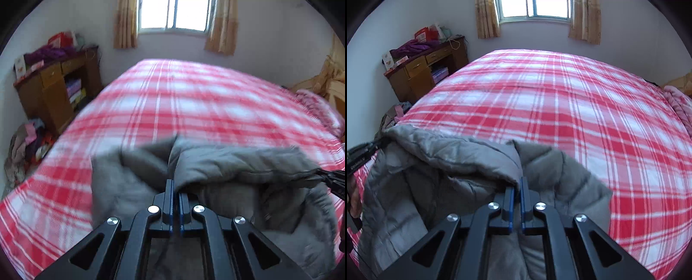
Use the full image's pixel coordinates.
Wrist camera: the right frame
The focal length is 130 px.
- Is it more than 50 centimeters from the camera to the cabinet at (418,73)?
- Yes
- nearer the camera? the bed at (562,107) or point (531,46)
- The bed at (562,107) is nearer.
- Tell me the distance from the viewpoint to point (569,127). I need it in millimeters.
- Estimated at 258 millimeters.
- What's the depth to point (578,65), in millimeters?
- It's roughly 559 millimeters from the lens.
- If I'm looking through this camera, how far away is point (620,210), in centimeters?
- Depth: 14.4 centimeters.
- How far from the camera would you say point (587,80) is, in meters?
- About 0.421 meters.
